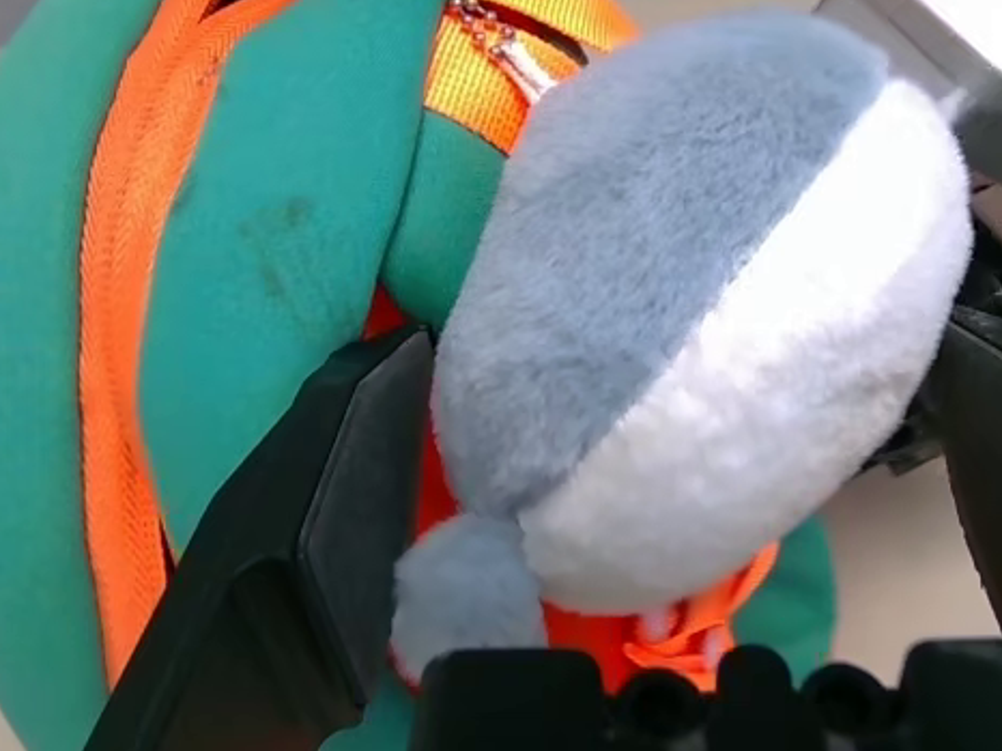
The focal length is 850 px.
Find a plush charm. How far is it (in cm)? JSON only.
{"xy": [680, 310], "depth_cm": 9.3}
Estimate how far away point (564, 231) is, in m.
0.101
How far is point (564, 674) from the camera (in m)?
0.066
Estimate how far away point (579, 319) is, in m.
0.095
